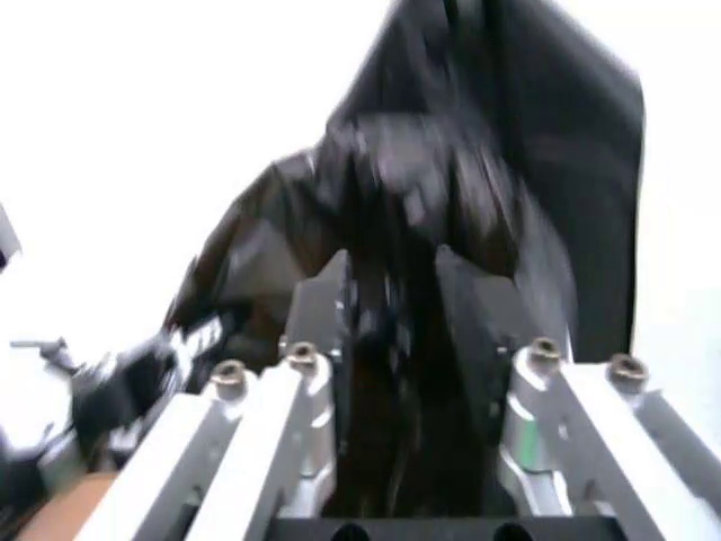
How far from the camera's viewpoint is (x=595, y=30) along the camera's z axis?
0.30m

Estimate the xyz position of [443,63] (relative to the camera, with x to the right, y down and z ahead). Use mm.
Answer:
(76, -135, 313)

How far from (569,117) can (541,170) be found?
3.5cm

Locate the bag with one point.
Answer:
(393,192)

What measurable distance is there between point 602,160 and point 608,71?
4.8cm

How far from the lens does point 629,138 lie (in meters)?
0.27

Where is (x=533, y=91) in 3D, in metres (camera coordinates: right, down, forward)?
(0.141, -0.108, 0.287)

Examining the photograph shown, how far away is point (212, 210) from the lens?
0.49 meters

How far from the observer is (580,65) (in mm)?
269

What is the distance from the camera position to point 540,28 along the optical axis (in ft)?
0.90

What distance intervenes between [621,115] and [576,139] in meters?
0.03

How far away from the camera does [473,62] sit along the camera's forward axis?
304 millimetres

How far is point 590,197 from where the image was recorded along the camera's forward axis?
288mm

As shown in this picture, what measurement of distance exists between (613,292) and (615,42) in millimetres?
157

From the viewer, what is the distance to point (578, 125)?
0.28 metres
